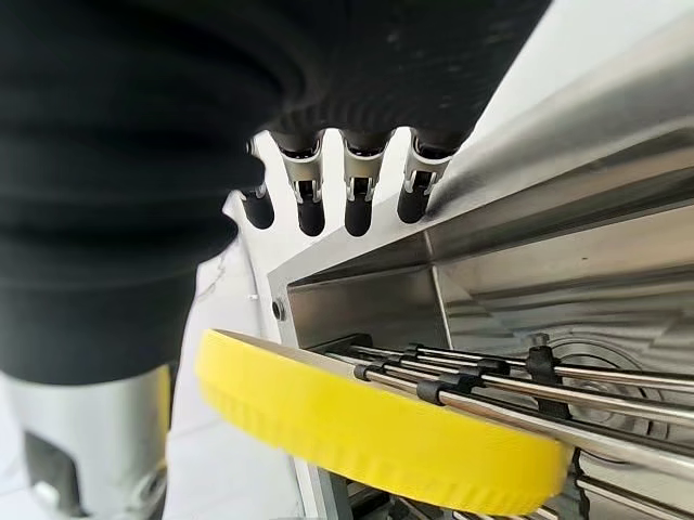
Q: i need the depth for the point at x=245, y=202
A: It's 16.7 cm away.
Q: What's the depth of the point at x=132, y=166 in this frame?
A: It's 4.5 cm away.
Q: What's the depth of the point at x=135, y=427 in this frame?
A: It's about 6.2 cm away.
